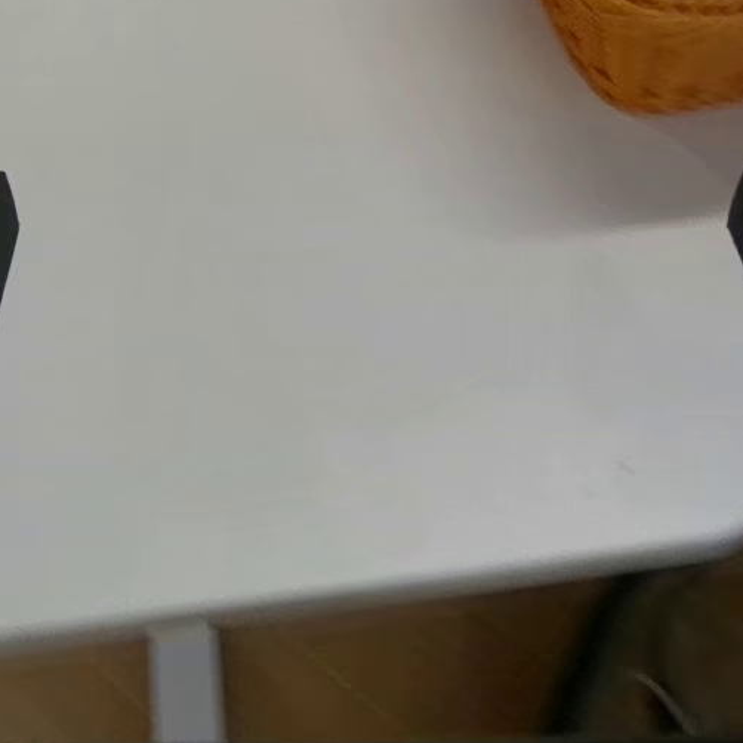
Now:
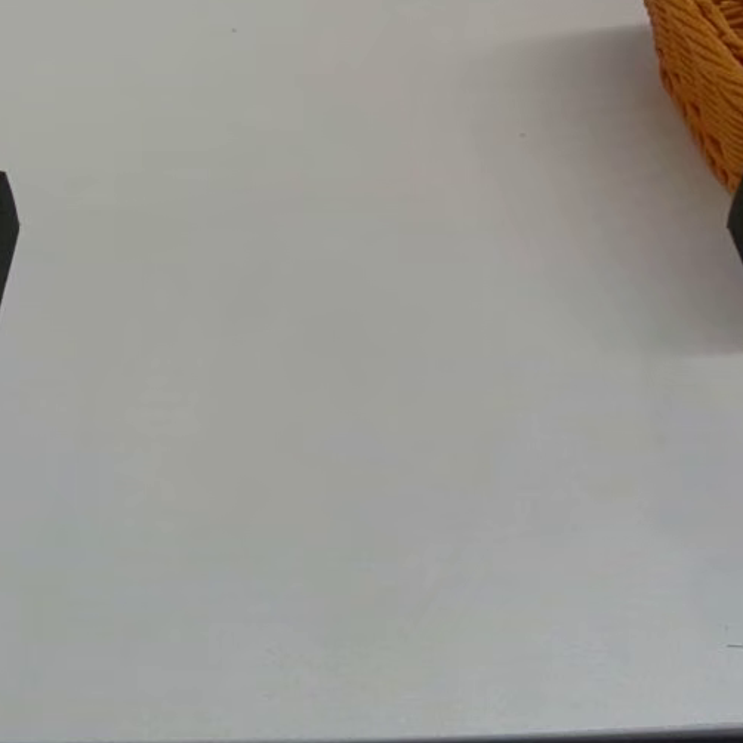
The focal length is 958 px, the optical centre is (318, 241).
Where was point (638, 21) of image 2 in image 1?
out of view
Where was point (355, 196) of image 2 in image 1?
[242, 101]
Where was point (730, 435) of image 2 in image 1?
[588, 309]
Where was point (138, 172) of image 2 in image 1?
[26, 85]
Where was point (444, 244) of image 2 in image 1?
[328, 145]
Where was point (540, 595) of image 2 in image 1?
[422, 459]
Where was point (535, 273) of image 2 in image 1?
[413, 168]
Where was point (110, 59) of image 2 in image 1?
out of view
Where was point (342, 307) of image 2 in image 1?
[233, 209]
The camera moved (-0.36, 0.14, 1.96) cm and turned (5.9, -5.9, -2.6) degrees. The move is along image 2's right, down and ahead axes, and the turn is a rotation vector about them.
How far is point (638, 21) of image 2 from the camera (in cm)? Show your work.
Same point in image 1: out of view, so can't triangulate
Depth: about 49.6 cm
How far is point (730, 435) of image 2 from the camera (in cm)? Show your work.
Same point in image 1: (588, 309)
Lens distortion: small
With the camera's turn undone = (588, 309) rotated by (-5.9, 5.9, 2.6) degrees = (697, 429)
Shift in x = 697 - 730 = -33 px
Pixels from centre = 697 - 318 = 379 px
Depth = (focal length * move right - pixels from centre * move ahead) / shift = (958 * (-0.36) - 379 * 1.96) / (-33) = (-344.88 - 742.84) / (-33) = -1087.72 / (-33) = 33.0 cm
